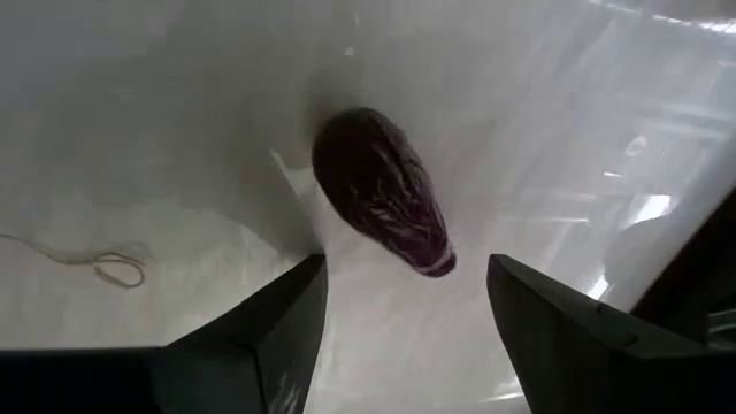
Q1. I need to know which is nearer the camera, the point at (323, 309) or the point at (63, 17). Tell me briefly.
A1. the point at (63, 17)

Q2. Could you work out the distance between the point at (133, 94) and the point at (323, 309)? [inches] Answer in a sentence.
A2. It comes to 2.7 in.

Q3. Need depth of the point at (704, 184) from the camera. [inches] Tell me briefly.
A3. Close to 5.7 in.

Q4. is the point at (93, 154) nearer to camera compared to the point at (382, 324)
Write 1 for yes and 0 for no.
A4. 1

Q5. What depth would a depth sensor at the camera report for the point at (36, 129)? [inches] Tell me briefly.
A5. 3.0 in or so.

